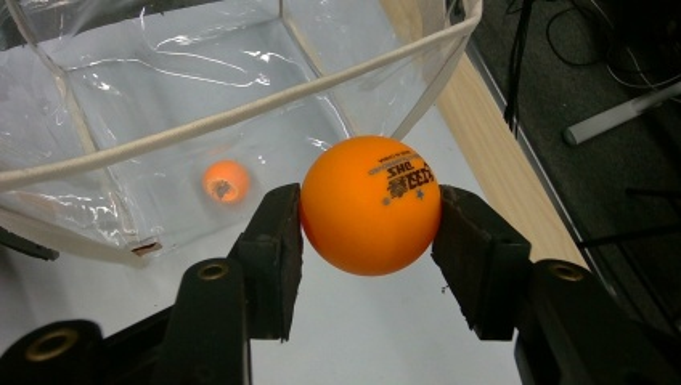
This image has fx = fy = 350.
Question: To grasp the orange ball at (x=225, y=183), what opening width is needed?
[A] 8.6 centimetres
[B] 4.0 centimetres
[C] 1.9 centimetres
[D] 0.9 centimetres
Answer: [B] 4.0 centimetres

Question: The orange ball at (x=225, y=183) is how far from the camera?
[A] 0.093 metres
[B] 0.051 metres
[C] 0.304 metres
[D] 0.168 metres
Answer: [C] 0.304 metres

